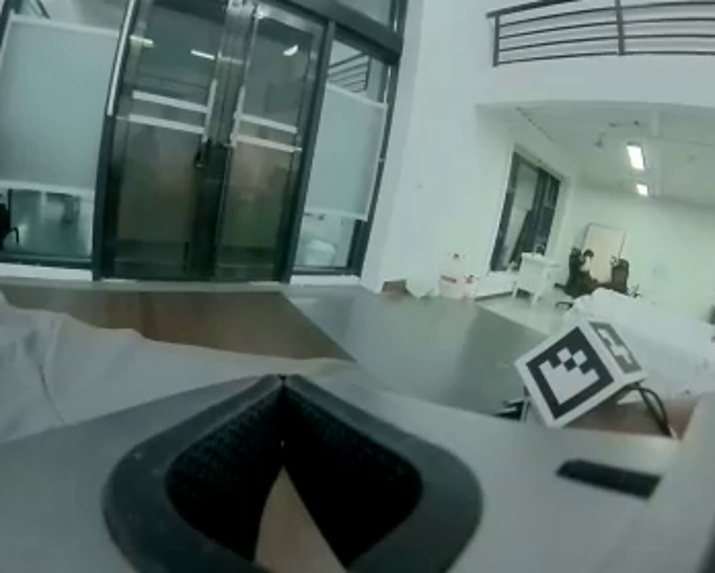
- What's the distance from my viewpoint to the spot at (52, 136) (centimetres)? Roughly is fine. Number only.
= 126
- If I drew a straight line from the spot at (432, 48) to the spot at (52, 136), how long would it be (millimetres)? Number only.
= 3488
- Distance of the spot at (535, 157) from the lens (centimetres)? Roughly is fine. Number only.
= 477
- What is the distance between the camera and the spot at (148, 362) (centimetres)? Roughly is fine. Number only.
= 30
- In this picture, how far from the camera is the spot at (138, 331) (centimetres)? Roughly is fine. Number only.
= 35
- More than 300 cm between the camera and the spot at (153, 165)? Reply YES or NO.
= NO
